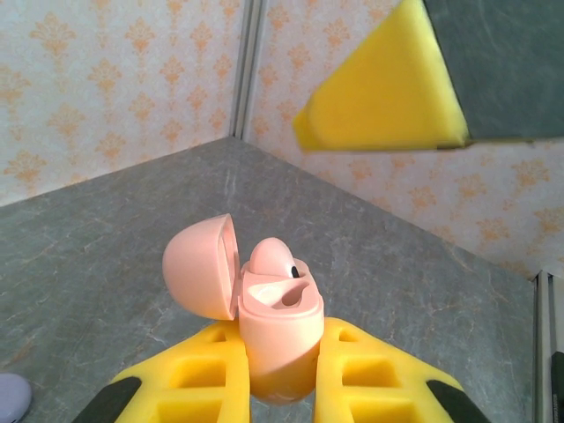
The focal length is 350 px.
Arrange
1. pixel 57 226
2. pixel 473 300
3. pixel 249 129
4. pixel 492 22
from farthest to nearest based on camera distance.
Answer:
pixel 249 129, pixel 473 300, pixel 57 226, pixel 492 22

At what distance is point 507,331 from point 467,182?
0.28 metres

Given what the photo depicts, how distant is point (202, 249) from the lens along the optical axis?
0.245 ft

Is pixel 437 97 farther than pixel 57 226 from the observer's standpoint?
No

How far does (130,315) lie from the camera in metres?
0.39

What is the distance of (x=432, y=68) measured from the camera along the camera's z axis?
7.5cm

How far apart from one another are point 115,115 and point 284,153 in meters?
0.40

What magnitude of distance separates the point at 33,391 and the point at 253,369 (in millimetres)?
342

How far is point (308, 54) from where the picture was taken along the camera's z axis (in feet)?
2.42

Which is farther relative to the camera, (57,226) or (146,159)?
(146,159)

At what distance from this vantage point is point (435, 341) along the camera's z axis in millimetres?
447

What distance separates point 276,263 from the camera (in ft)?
0.31

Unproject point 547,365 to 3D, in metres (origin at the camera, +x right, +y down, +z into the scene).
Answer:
(0.352, 0.200, 0.449)

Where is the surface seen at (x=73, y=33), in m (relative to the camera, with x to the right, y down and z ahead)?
(-0.300, -0.262, 0.504)

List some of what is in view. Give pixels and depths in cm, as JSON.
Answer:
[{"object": "pale pink charging case", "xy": [280, 322], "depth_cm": 7.2}]

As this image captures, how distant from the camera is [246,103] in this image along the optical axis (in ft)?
2.80

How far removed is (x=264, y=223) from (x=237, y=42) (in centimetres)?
45.1

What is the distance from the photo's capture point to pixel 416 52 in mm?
75
